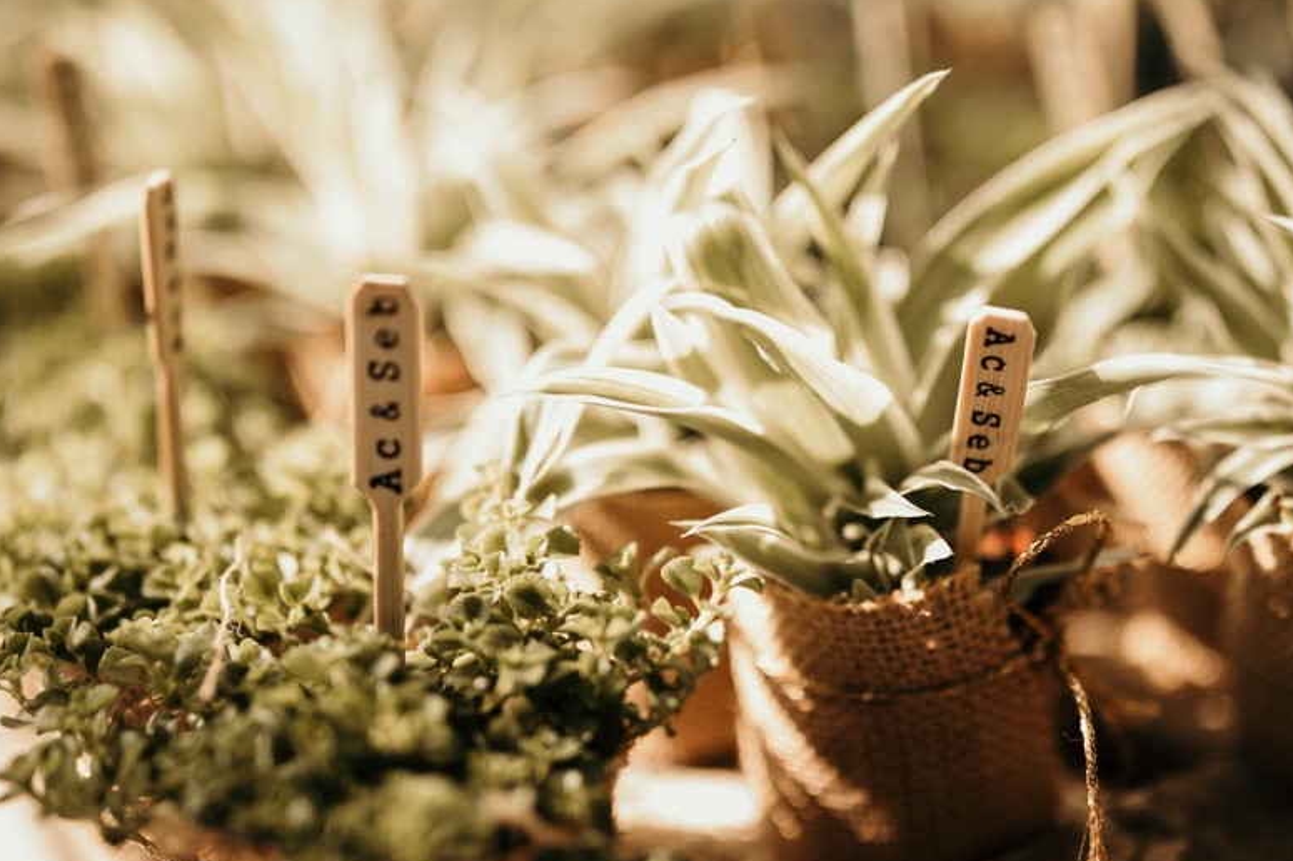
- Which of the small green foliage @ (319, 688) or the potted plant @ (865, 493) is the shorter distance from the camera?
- the small green foliage
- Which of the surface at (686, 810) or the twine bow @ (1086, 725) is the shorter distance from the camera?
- the twine bow @ (1086, 725)
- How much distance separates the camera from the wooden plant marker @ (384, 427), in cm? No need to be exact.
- about 36 centimetres
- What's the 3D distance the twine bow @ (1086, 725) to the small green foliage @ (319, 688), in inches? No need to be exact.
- about 6 inches
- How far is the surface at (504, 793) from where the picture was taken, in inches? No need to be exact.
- about 13 inches
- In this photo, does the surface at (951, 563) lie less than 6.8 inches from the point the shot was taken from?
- no
